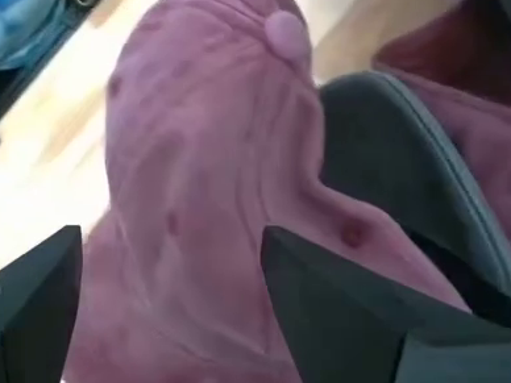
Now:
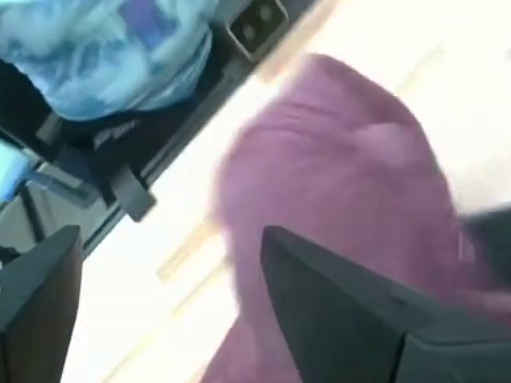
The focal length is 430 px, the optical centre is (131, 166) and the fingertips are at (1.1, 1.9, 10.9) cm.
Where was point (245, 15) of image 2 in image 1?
out of view
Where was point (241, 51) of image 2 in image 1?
out of view
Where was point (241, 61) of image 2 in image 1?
[74, 7]
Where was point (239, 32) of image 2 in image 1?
out of view
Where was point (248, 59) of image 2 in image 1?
[79, 4]
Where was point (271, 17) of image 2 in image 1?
out of view
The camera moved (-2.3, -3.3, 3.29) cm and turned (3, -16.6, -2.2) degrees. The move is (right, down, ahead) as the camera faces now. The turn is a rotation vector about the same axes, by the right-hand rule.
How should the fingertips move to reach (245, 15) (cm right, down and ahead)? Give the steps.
Match in image 1: out of view, so can't triangulate
Depth by eye: about 31.3 cm
Right of the camera = (x - centre x) * depth / focal length = (245 - 131) * 31.3 / 430 = 8.3 cm
Down from the camera = (y - centre y) * depth / focal length = (15 - 166) * 31.3 / 430 = -11.0 cm
Offset = (right, down, depth) - fingertips = (8.3, -11.0, 31.3) - (1.1, 1.9, 10.9) = (7.2, -12.9, 20.4) cm
If I closed now, would that point be between the fingertips? no
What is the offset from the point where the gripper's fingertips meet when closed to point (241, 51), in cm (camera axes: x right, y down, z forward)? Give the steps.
Match in image 1: out of view, so can't triangulate
Depth by eye: about 32.8 cm
Right of the camera = (x - centre x) * depth / focal length = (241 - 131) * 32.8 / 430 = 8.4 cm
Down from the camera = (y - centre y) * depth / focal length = (51 - 166) * 32.8 / 430 = -8.8 cm
Offset = (right, down, depth) - fingertips = (8.4, -8.8, 32.8) - (1.1, 1.9, 10.9) = (7.3, -10.7, 21.9) cm
If I closed now, would that point be between the fingertips? no
